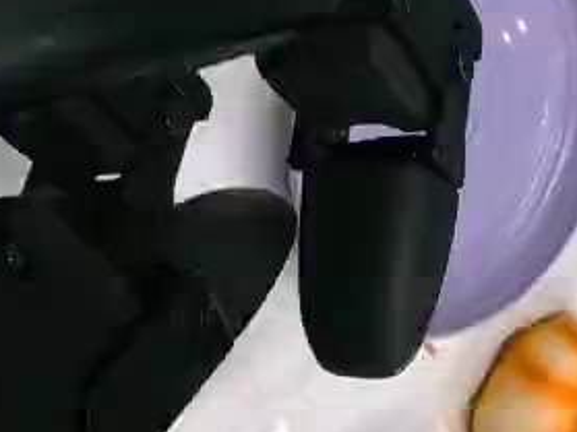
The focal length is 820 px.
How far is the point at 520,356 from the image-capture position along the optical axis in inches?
17.31

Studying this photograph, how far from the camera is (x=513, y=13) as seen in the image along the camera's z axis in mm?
373

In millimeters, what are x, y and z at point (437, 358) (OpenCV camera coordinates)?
(78, 75, 420)

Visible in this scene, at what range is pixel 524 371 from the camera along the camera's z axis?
17.10 inches

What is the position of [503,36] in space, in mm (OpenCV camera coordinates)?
(100, -84, 372)

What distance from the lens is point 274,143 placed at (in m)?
0.33

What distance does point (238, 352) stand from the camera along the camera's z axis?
347 millimetres

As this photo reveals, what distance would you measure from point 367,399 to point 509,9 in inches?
7.86

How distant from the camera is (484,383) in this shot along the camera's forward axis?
44.8 cm

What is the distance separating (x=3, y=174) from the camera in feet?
0.90

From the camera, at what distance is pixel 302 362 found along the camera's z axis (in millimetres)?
369

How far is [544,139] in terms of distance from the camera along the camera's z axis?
40.8cm

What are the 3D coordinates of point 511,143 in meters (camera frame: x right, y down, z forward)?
(0.111, -0.036, 0.397)
